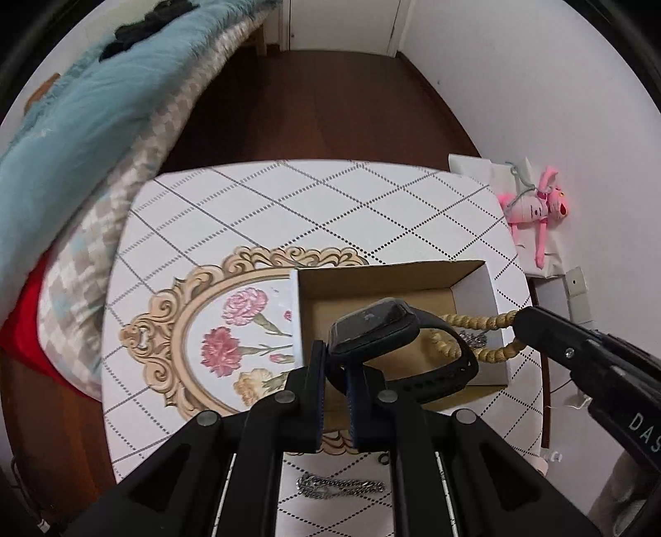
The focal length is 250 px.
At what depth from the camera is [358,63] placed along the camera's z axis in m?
1.29

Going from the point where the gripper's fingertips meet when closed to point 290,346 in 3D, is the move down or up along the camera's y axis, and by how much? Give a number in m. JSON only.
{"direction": "down", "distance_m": 0.028}

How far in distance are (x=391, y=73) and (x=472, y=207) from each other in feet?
5.42

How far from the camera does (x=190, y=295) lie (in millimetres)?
238

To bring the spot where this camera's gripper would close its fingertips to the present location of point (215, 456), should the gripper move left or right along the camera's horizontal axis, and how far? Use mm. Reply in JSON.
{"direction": "left", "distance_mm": 34}

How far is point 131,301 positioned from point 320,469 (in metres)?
0.27

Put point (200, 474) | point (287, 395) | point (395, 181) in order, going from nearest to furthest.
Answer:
point (200, 474)
point (287, 395)
point (395, 181)

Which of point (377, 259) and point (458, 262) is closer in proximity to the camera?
point (458, 262)

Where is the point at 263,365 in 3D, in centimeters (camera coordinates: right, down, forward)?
(-6.5, 8.0, 22.4)

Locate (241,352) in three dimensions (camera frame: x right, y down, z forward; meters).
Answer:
(-0.087, 0.069, 0.226)

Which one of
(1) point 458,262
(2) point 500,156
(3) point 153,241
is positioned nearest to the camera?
(1) point 458,262

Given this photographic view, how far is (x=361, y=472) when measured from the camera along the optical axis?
0.639 feet

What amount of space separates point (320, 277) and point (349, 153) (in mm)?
889

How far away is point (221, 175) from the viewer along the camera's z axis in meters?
0.29

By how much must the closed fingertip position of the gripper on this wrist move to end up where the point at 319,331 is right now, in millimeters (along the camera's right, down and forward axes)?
(-12, 13, 107)

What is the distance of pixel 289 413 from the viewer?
72mm

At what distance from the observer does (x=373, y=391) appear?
8.1 centimetres

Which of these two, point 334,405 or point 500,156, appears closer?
point 334,405

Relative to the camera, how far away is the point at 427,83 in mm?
1164

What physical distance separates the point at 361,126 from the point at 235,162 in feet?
1.91

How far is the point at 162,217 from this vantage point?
26.6 cm

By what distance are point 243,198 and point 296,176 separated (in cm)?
7.2

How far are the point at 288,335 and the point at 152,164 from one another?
39.3 cm

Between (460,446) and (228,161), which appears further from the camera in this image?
(228,161)

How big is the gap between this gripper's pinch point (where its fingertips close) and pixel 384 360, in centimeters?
10.9

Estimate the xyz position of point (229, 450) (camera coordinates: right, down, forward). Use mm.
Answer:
(-34, 55, 64)

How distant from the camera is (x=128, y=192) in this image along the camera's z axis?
0.946 feet
